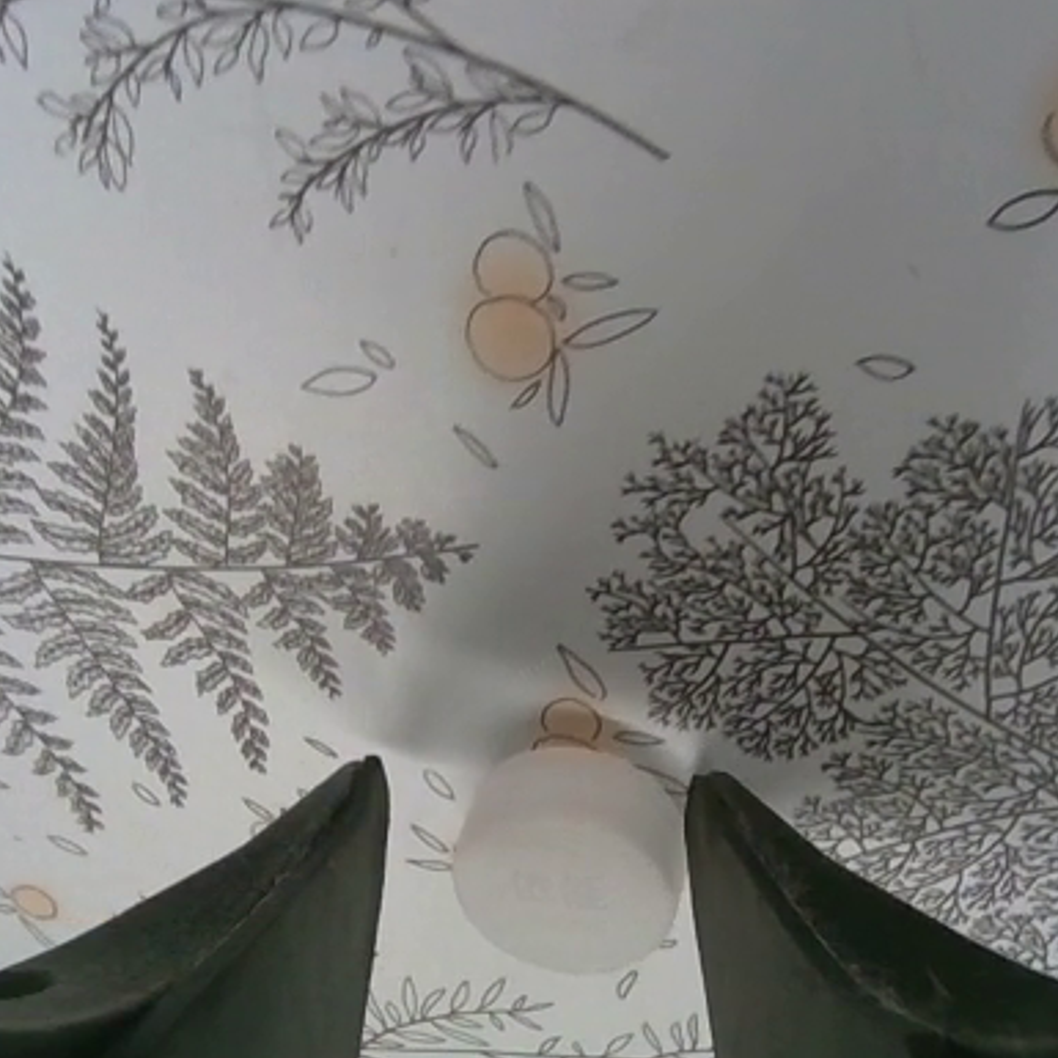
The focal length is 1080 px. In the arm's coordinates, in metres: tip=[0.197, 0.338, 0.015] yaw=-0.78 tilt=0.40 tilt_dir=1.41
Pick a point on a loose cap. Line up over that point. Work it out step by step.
Loose cap: pixel (570, 861)
Where the gripper would land: (534, 788)
Offset right in the picture ≈ 0.006 m
Offset up in the picture ≈ -0.008 m
Picture right, in the arm's axes = (cos(yaw), sin(yaw)) = (cos(-0.78), sin(-0.78)) = (0.711, -0.703)
Picture up, in the arm's axes = (-sin(yaw), cos(yaw)) = (0.703, 0.711)
Move = offset right × picture right + offset up × picture up = 0.006 × (0.711, -0.703) + (-0.008) × (0.703, 0.711) = (-0.001, -0.010) m
Target = tip + move = (0.197, 0.338) + (-0.001, -0.010) = (0.196, 0.328) m
Distance to move = √((-0.001)² + (-0.010)²) = 0.010 m
Lined up already (within 0.02 m)? 0.010 < 0.02, so yes
